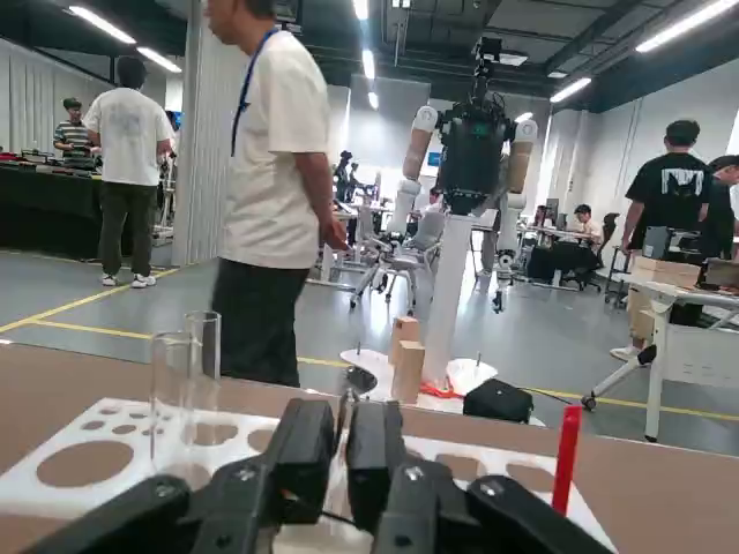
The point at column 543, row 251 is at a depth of 21.5 ft.
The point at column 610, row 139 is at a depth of 23.7 ft.
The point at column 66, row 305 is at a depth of 9.5 ft.
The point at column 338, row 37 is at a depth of 22.5 ft.
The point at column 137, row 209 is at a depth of 11.2 ft.
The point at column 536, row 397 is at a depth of 8.0 ft.
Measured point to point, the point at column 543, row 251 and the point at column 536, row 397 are 14.9 ft apart.
